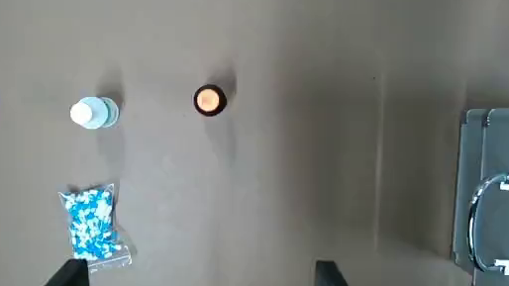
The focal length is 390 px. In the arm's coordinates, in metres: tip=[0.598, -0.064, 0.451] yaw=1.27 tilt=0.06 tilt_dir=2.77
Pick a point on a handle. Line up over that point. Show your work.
Handle: pixel (507, 180)
Where the gripper would land: (223, 155)
Error right in the image ≈ 0.320 m
Error up in the image ≈ -0.013 m
Image right, in the arm's axes = (cos(yaw), sin(yaw)) = (cos(1.27), sin(1.27)) = (0.296, 0.955)
Image up, in the arm's axes = (-sin(yaw), cos(yaw)) = (-0.955, 0.296)
Move = error right × image right + error up × image up = 0.320 × (0.296, 0.955) + (-0.013) × (-0.955, 0.296) = (0.107, 0.302) m
New position = tip + move = (0.598, -0.064) + (0.107, 0.302) = (0.705, 0.238) m
Distance to move = √(0.107² + 0.302²) = 0.320 m
Lined up before the move (within 0.02 m)? 0.320 ≥ 0.02, so no
